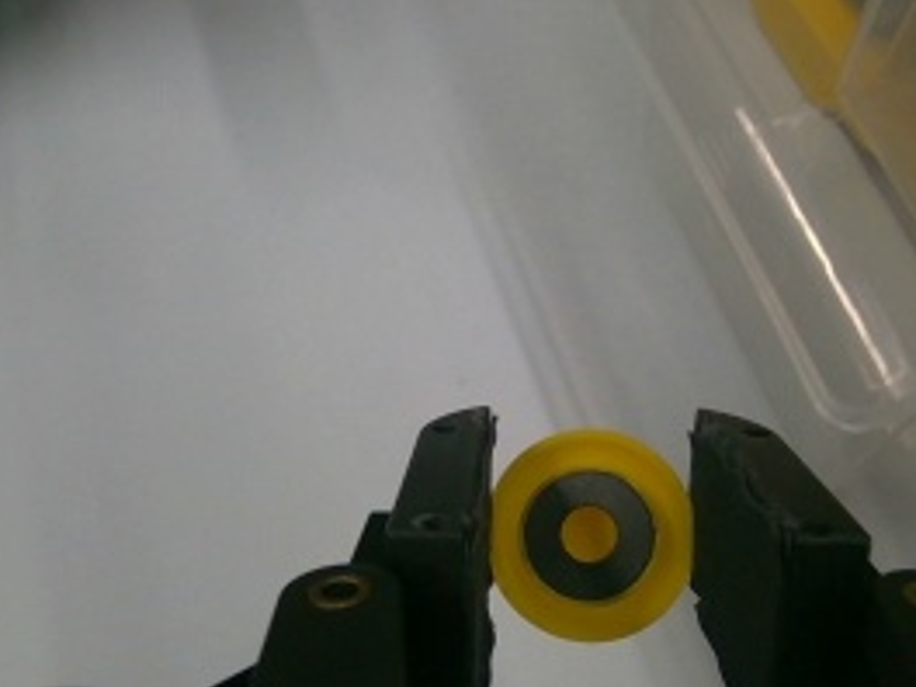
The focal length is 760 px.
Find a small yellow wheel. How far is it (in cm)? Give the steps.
Location: (591, 504)
Edges: (591, 431), (591, 640)
Size in the image = 640 − 431 = 209 px
Real size ≈ 2.4 cm
Depth = focal length × real size ÷ size in the image = 760 × 2.4 ÷ 209 = 8.7 cm
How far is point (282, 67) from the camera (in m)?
0.291
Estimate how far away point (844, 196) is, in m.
0.251
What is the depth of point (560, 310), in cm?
24.6
